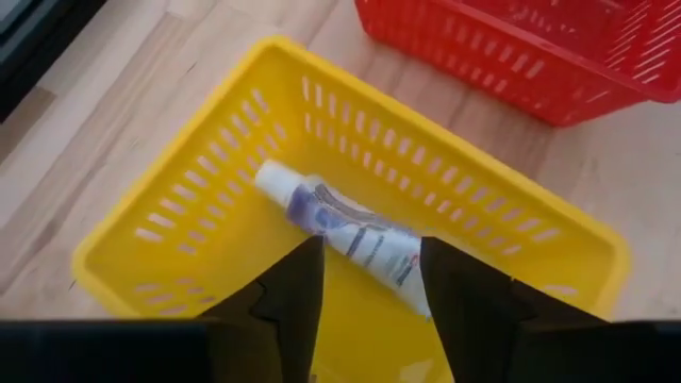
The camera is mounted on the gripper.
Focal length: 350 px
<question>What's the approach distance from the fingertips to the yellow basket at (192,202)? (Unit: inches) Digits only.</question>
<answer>1.3</answer>
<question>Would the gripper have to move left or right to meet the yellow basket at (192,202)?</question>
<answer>left</answer>
